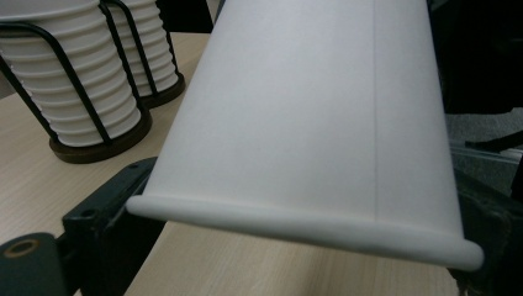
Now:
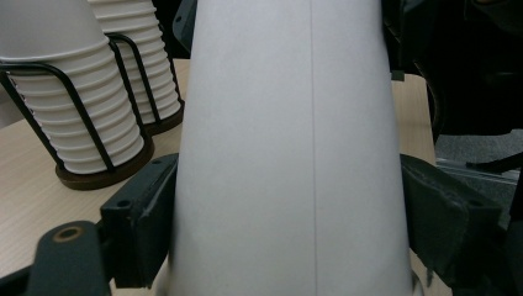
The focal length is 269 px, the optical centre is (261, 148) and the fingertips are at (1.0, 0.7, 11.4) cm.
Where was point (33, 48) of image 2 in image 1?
[17, 6]
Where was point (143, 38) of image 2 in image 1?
[136, 3]
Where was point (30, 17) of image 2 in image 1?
out of view
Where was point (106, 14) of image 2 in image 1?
out of view
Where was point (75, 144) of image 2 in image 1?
[68, 115]
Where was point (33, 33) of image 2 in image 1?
out of view
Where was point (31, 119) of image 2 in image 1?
[19, 87]
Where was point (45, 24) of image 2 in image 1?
out of view
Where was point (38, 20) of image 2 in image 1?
out of view
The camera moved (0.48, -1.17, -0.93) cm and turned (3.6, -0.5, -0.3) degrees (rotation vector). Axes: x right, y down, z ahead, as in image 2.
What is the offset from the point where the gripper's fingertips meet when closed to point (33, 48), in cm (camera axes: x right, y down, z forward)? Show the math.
In image 1: (17, 6)
Lens distortion: small
With the camera's turn undone = (17, 6) rotated by (-3.6, 0.5, 0.3) degrees = (29, 27)
Disparity in y = 27 - 48 = -21 px
Pixels from centre = 27 - 148 = -121 px
Depth = (focal length * move down - pixels from centre * move ahead) / disparity = (269 * (-1.17) - (-121) * (-0.93)) / (-21) = (-314.73 - 112.53) / (-21) = -427.26 / (-21) = 20.3 cm
Right of the camera: about -17.4 cm
Down from the camera: about -7.6 cm
From the fingertips = (right, down, depth) - fingertips = (-17.4, -7.6, 20.3) - (1.0, 0.7, 11.4) = (-18.4, -8.3, 8.9) cm
Between the fingers? no
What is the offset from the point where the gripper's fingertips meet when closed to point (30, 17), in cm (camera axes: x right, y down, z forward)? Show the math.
In image 1: out of view, so can't triangulate
Depth by eye: about 19.7 cm
Right of the camera: about -17.1 cm
Down from the camera: about -9.6 cm
From the fingertips = (right, down, depth) - fingertips = (-17.1, -9.6, 19.7) - (1.0, 0.7, 11.4) = (-18.1, -10.3, 8.3) cm
Between the fingers? no
